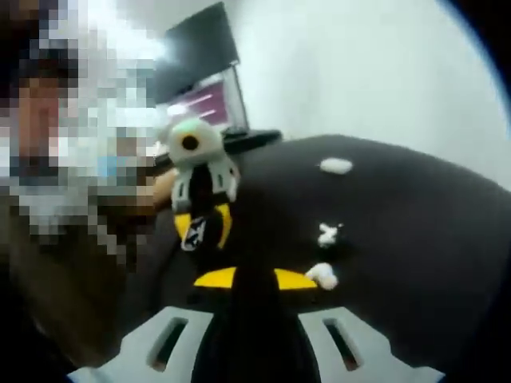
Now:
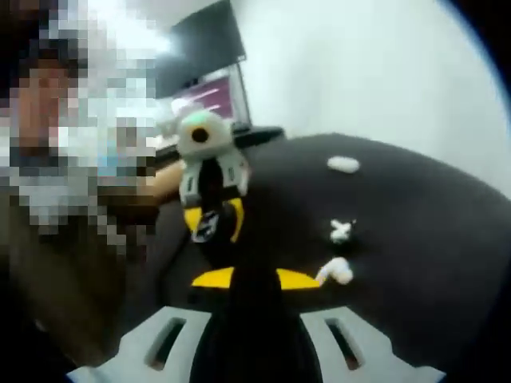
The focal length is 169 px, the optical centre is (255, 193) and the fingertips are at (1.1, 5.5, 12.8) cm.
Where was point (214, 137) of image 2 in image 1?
[204, 144]
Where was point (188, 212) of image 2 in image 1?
[178, 218]
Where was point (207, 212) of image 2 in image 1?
[196, 218]
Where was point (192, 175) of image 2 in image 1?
[183, 182]
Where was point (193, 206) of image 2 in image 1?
[183, 212]
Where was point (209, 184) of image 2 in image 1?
[200, 190]
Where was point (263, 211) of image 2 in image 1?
[253, 216]
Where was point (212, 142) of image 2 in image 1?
[203, 149]
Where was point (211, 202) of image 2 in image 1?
[201, 208]
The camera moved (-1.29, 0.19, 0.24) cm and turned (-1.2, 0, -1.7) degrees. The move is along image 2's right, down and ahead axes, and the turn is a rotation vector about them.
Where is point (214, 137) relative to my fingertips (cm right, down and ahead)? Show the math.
Same point in image 1: (204, 144)
Lens distortion: small
Corrected for the turn = (204, 144) rotated by (1.2, 0, 1.7) degrees = (205, 139)
Parallax in x = 205 − 214 = -9 px, too small to triangulate
Depth ≈ 21.0 cm
Right of the camera ≈ -5.4 cm
Down from the camera ≈ -7.3 cm
Offset = (right, down, depth) − fingertips = (-5.4, -7.3, 21.0) − (1.1, 5.5, 12.8) = (-6.5, -12.8, 8.2) cm
Is that point where the fingertips would close? no
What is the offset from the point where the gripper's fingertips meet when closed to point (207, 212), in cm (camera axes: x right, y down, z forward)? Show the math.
Same point in image 1: (196, 218)
Lens distortion: small
Corrected for the turn = (196, 218) rotated by (1.2, 0, 1.7) degrees = (196, 213)
Parallax in x = 196 − 207 = -11 px
Pixels from centre = 196 − 255 = -59 px
Depth = (focal length × move right − pixels from centre × move ahead) / parallax = (169 × (-1.29) − (-59) × 0.24) / (-11) = (-218.01 − (-14.16)) / (-11) = -203.85 / (-11) = 18.5 cm
Right of the camera ≈ -5.5 cm
Down from the camera ≈ 2.2 cm
Offset = (right, down, depth) − fingertips = (-5.5, 2.2, 18.5) − (1.1, 5.5, 12.8) = (-6.6, -3.3, 5.7) cm
Is that point where the fingertips would close? no
